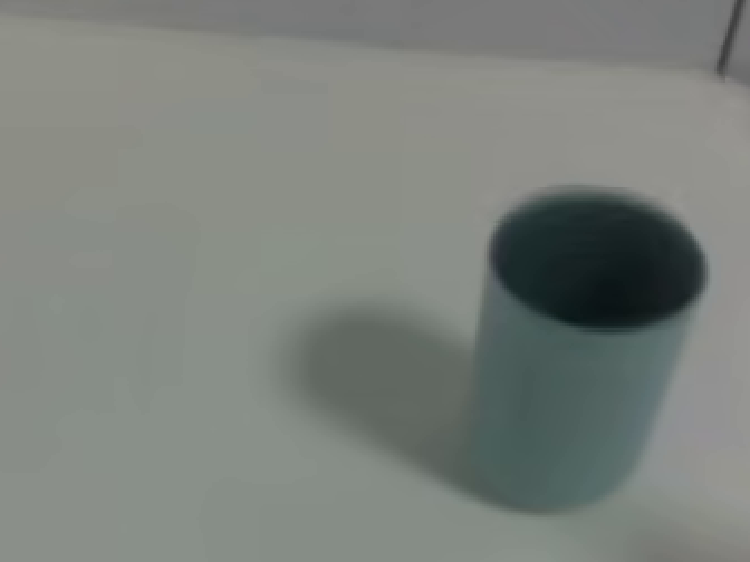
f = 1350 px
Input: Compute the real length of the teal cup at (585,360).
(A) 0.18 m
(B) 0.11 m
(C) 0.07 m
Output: (B)
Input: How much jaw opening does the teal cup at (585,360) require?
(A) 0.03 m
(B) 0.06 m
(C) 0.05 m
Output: (B)
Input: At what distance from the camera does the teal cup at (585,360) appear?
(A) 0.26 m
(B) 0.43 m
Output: (B)
